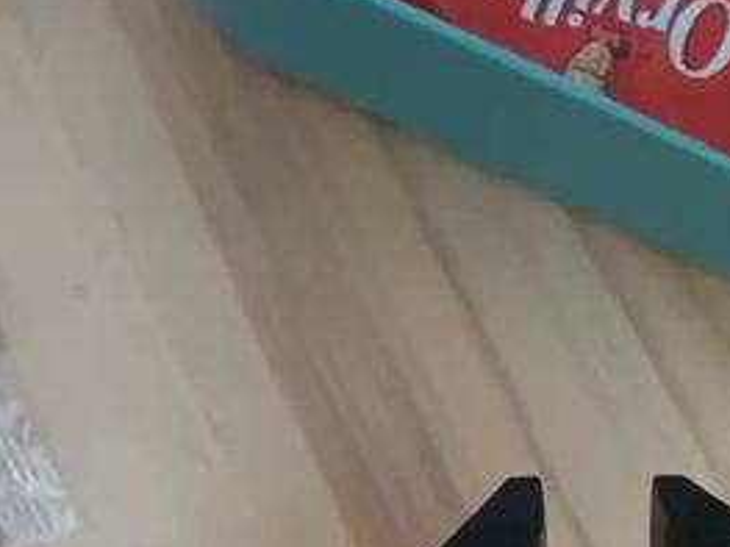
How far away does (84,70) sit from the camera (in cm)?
24.2

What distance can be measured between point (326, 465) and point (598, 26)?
0.388ft

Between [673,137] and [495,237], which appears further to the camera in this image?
[495,237]

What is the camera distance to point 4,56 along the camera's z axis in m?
0.242

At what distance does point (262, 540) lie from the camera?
218mm

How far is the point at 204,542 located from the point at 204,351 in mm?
46

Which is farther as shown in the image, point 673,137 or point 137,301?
point 137,301

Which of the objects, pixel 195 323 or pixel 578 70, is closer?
pixel 578 70

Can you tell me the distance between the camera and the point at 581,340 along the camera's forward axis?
8.98 inches

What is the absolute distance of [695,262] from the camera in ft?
0.750

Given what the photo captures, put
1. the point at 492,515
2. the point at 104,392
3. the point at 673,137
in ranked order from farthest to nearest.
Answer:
the point at 104,392 > the point at 673,137 > the point at 492,515

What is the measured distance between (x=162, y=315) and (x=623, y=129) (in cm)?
12.2

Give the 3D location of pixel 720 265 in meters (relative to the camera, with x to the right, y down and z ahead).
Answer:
(0.091, -0.003, 0.221)

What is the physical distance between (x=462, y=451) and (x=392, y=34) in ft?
0.334

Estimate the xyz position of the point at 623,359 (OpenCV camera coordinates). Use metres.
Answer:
(0.068, 0.022, 0.227)

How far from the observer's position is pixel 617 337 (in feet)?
0.749

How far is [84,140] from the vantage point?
23.8cm

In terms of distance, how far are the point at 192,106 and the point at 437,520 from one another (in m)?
0.120

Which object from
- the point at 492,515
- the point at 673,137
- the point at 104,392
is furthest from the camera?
the point at 104,392

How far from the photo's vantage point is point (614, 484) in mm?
219

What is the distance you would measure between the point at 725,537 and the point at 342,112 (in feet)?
0.585

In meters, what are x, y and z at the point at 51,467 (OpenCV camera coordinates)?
(-0.072, 0.046, 0.222)

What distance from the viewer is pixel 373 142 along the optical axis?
0.240 m
